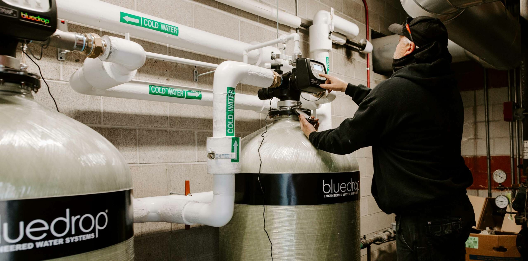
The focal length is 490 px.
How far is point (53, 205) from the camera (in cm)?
135.1
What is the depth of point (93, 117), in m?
2.18
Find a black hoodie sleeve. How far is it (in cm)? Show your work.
Location: (352, 129)
Endpoints: (319, 149), (378, 112)
Size in pixels = √((378 − 319)² + (149 − 112)²) = 70 px
Actual size ≈ 29.4 cm
Depth = focal length × actual size ÷ size in pixels = 490 × 29.4 ÷ 70 = 205.8 cm
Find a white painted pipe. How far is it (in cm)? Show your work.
Location: (178, 95)
Endpoints: (70, 83), (319, 106)
Size in pixels = √((319 − 70)² + (106 − 83)²) = 250 px
Actual size ≈ 114.7 cm
Depth = focal length × actual size ÷ size in pixels = 490 × 114.7 ÷ 250 = 224.8 cm
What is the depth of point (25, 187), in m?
1.32
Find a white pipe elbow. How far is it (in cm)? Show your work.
Location: (109, 66)
Endpoints: (72, 87), (142, 47)
Size in pixels = √((142 − 72)² + (87 − 47)²) = 81 px
Actual size ≈ 31.3 cm
Depth = focal length × actual size ÷ size in pixels = 490 × 31.3 ÷ 81 = 189.3 cm
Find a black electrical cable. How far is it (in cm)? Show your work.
Location: (43, 79)
Endpoints: (22, 49), (60, 111)
Size in pixels = √((60 − 22)² + (111 − 49)²) = 73 px
Actual size ≈ 27.1 cm
Depth = focal length × actual size ÷ size in pixels = 490 × 27.1 ÷ 73 = 181.9 cm
